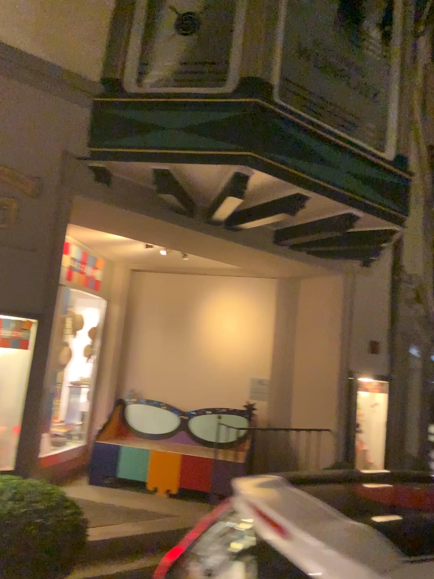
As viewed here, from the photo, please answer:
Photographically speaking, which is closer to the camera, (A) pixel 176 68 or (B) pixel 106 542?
(A) pixel 176 68

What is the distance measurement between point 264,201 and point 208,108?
31.0 inches

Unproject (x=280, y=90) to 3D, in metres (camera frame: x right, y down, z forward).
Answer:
(0.46, -1.37, 3.42)

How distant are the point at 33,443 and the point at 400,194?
3.38 metres

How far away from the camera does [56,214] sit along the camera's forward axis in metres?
3.31

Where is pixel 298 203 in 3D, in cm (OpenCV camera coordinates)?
(63, -61, 367)

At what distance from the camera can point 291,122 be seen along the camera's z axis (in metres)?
3.42

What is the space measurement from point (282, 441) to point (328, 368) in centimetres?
86

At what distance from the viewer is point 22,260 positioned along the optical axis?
3.06 m

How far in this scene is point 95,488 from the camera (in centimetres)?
471

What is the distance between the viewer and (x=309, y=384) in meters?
4.98

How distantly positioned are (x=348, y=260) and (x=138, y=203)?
7.25 feet

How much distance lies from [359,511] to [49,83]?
10.3ft

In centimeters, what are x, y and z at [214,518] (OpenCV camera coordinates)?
(0, 78, 161)

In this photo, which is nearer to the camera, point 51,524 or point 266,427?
point 51,524

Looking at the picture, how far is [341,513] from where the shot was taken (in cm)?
127

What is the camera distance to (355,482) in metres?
1.59

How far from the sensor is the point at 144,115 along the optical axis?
3338mm

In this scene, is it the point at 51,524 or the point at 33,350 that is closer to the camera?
the point at 51,524

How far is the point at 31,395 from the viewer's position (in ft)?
9.92

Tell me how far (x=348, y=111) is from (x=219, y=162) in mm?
1686

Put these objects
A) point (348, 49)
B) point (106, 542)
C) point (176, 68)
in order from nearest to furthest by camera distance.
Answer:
point (176, 68), point (106, 542), point (348, 49)

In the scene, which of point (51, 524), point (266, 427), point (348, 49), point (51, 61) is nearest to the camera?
point (51, 524)
